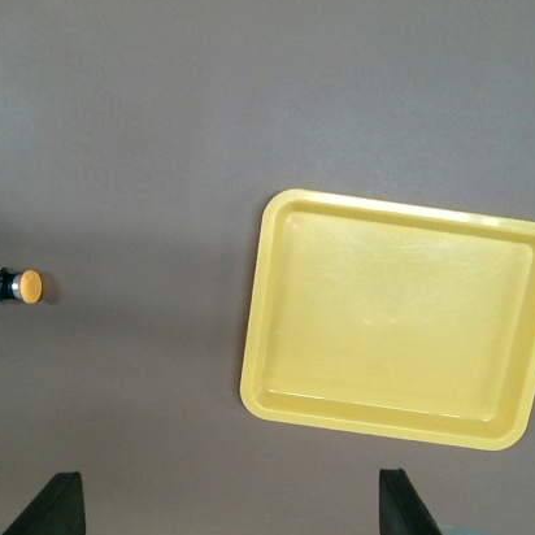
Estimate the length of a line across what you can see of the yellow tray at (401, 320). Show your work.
Physical size ≈ 26.2 cm
Edge pixels: (387, 435), (419, 207)
Apparent size = √((419 − 387)² + (435 − 207)²) = 230 px
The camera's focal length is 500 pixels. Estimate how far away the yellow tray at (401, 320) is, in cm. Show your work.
Depth = focal length × physical size / apparent size = 500 × 26.2 / 230 = 57.0 cm
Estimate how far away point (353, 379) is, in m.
0.599
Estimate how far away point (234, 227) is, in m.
0.570
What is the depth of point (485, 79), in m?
0.531
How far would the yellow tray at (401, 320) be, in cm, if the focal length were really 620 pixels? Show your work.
Depth = focal length × physical size / apparent size = 620 × 26.2 / 230 = 70.6 cm
